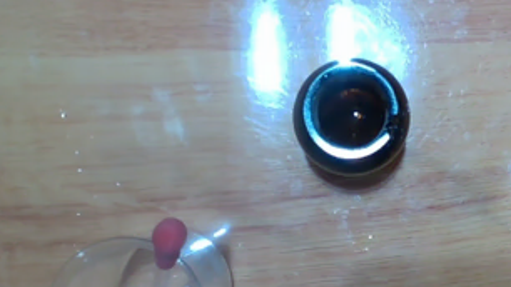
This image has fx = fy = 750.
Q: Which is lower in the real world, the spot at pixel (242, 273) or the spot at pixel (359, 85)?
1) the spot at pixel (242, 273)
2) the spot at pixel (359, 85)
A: 1)
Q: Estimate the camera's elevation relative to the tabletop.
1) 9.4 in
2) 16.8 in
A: 2)
